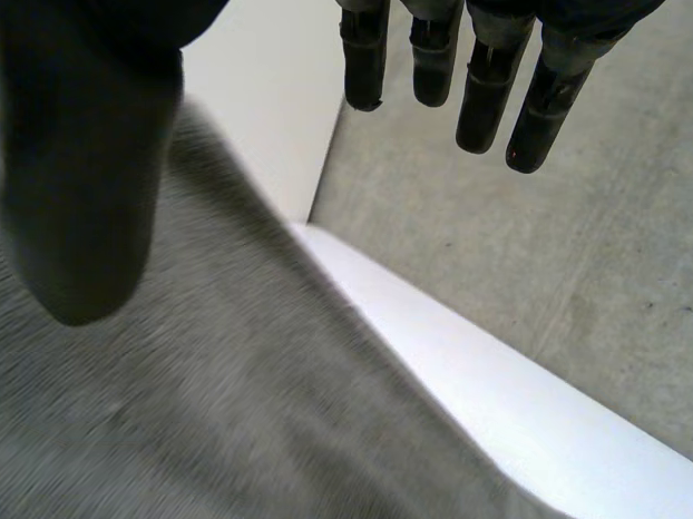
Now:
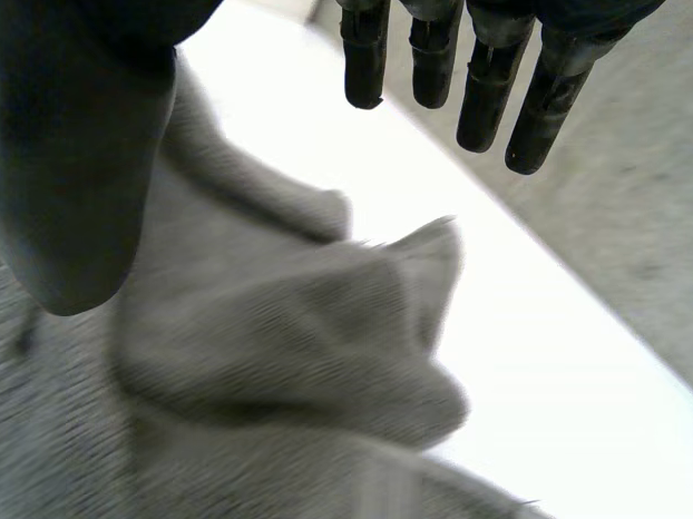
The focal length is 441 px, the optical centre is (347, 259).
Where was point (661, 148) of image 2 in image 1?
[675, 281]
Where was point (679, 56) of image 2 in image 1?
[654, 198]
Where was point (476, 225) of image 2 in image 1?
[513, 393]
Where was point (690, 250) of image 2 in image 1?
out of view
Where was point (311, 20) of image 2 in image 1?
[310, 219]
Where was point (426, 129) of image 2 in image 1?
[436, 298]
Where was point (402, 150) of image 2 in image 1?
[418, 327]
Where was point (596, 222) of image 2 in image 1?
[639, 364]
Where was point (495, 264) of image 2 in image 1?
[546, 436]
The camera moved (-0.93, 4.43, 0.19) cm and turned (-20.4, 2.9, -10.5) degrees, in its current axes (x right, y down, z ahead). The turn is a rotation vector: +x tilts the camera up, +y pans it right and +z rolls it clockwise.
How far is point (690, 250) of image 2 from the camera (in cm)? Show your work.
Same point in image 1: out of view, so can't triangulate
Depth by eye ≈ 54.5 cm
